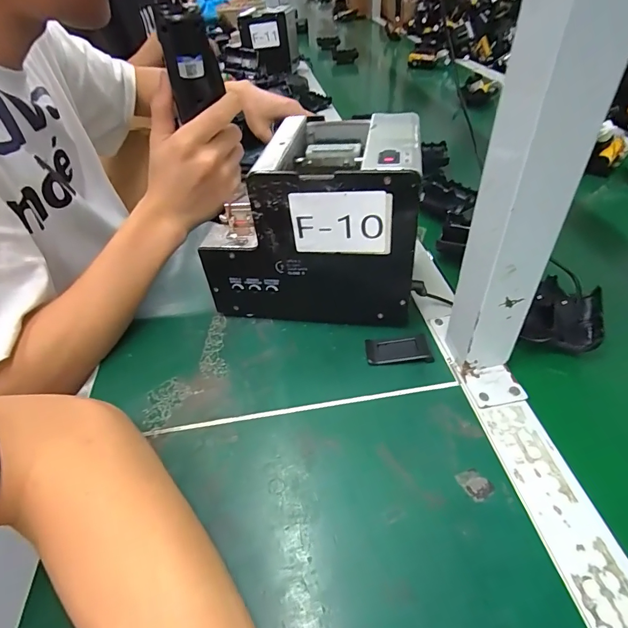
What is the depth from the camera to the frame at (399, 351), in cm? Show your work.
Opposite edges: (365, 351), (429, 348)
Real span across the line of sight ≈ 5.4 cm
Span in pixels = √((429 - 365)² + (351 - 348)²) = 64 px
Focal length ≈ 410 px
Distance from the camera = focal length × real span / span in pixels = 410 × 5.4 / 64 = 34.6 cm
